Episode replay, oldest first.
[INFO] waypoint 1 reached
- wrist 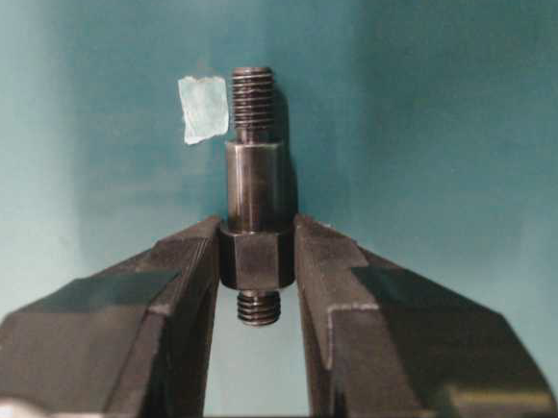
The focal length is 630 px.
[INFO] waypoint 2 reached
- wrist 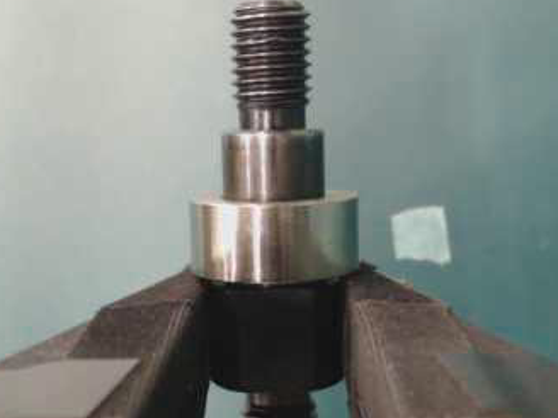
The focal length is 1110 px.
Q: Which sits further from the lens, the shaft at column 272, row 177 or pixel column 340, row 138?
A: pixel column 340, row 138
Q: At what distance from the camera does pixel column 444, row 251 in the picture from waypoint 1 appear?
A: roughly 17.2cm
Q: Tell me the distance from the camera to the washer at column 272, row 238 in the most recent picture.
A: roughly 13.7cm
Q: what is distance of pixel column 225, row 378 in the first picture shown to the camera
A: roughly 18.2cm
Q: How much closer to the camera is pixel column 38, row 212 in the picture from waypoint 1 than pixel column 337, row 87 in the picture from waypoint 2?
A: 7.7cm
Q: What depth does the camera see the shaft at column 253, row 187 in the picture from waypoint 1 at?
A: roughly 15.5cm
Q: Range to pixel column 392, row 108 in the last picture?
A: roughly 24.0cm
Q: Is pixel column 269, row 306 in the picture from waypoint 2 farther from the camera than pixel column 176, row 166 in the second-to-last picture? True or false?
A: false
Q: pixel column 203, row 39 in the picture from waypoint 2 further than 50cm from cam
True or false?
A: false
